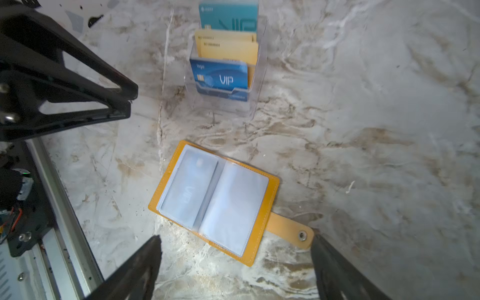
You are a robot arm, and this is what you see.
Q: lateral offset of the blue VIP card at 220,16 from the end effector's fingertips. Measure in mm.

left: 18

wrist camera: gripper needs up or down to point at the blue VIP card at 220,16?

up

What forward advance puts the fingertips level with the blue VIP card at 220,16 in mm?

225

